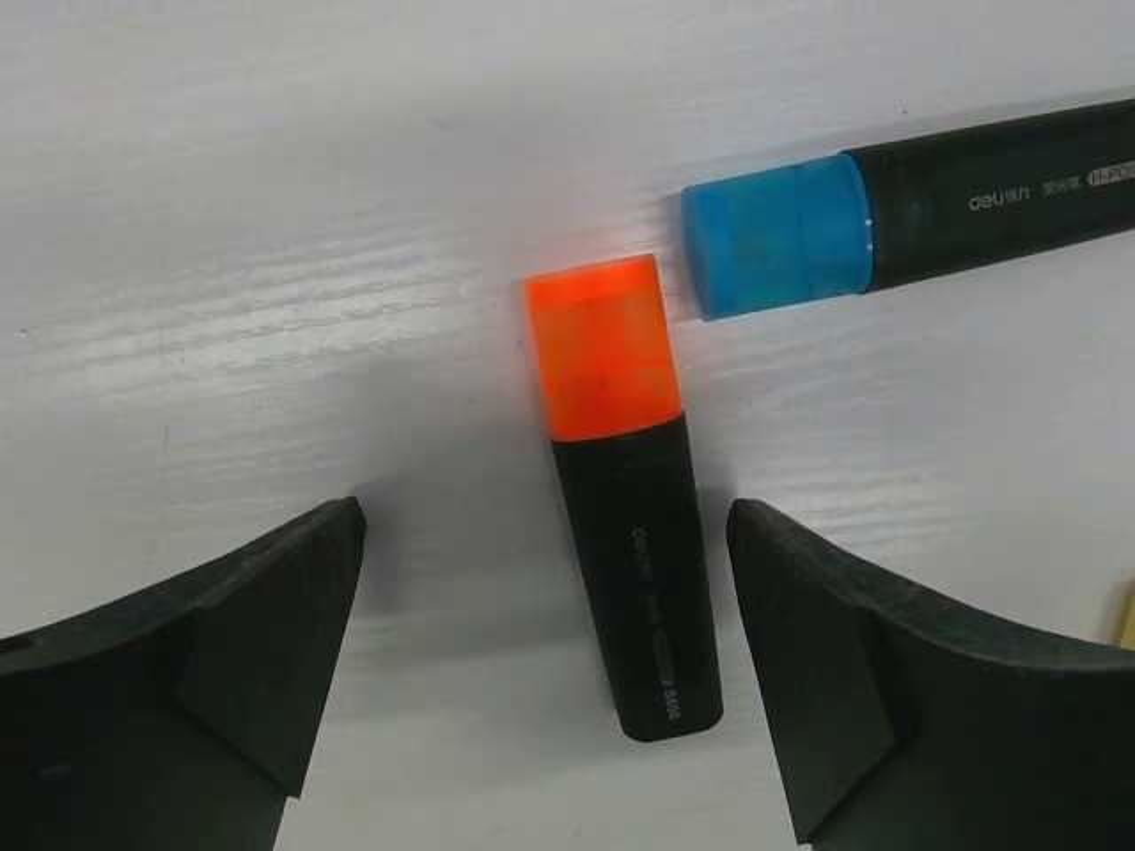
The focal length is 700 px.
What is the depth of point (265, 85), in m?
0.130
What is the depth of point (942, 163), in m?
0.124
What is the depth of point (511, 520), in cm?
15.1
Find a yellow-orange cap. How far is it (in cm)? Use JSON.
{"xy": [609, 376], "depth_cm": 12.9}
